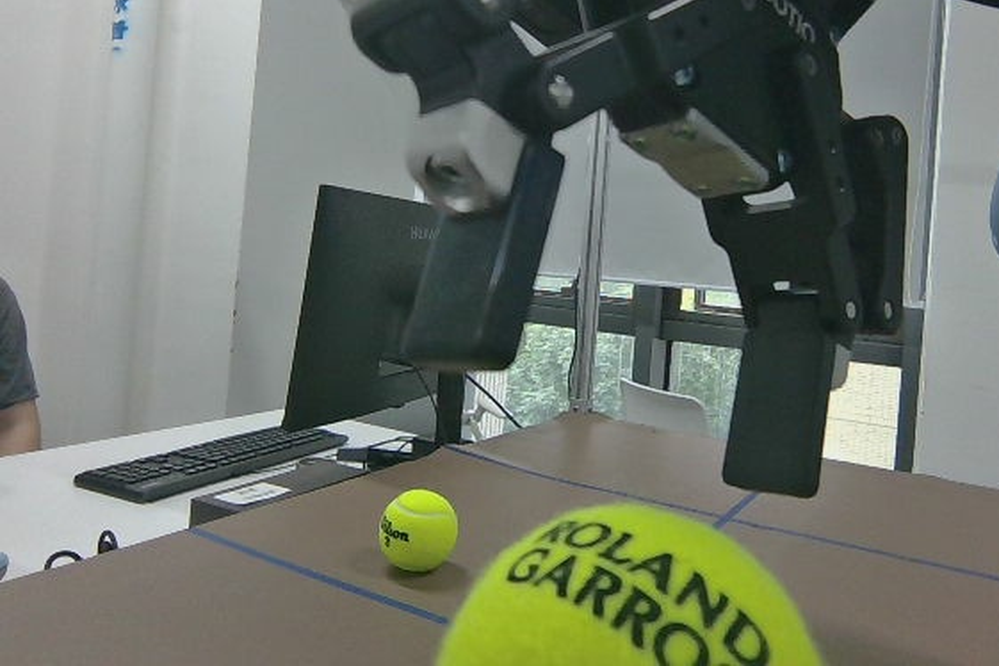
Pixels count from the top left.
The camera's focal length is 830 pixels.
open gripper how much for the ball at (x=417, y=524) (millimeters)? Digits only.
65
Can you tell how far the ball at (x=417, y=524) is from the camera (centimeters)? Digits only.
70.7
